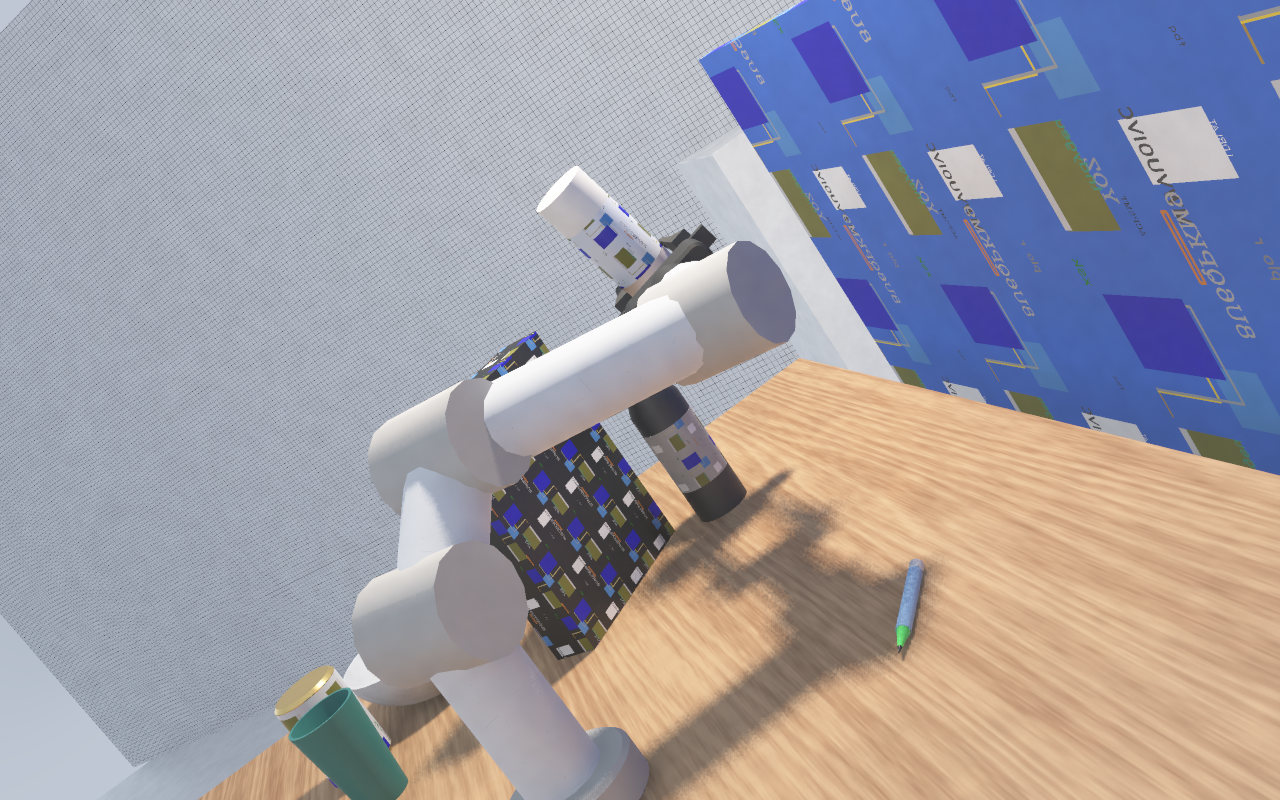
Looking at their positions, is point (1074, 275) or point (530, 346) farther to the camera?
point (530, 346)

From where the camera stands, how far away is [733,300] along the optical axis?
0.96 m

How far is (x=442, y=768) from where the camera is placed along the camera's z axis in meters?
1.21

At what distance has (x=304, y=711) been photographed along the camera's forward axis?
4.215 ft

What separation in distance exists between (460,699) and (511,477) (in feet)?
0.55

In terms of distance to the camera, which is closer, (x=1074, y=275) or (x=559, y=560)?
(x=1074, y=275)

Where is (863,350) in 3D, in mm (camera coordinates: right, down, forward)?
(582, -129, 3289)

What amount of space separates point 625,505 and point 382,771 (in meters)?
0.36

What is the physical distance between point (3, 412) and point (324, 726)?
13.994ft

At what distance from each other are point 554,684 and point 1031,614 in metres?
0.53

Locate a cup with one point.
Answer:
(349, 748)

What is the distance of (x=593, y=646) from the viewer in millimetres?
1242

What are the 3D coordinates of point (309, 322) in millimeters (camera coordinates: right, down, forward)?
(-1089, -255, 4164)

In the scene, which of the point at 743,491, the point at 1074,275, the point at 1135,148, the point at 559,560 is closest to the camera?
the point at 1135,148

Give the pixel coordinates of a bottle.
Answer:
(602, 230)

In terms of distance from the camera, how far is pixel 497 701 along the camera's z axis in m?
0.91

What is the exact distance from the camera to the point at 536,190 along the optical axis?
12.035 ft

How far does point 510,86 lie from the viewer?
354.6 cm

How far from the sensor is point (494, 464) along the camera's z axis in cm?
95.7
